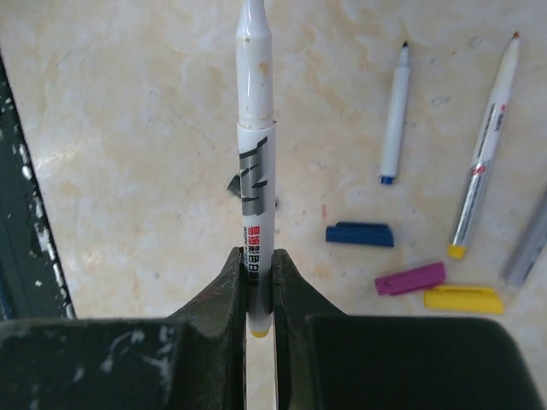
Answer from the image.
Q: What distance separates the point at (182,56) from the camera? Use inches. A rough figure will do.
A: Estimated at 10 in.
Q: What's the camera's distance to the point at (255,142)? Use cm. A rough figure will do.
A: Its depth is about 9 cm.
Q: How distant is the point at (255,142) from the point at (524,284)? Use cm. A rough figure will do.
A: It comes to 20 cm.
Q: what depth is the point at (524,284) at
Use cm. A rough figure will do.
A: The point at (524,284) sits about 20 cm away.
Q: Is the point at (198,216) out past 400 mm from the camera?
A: No.
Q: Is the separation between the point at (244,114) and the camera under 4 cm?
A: No.
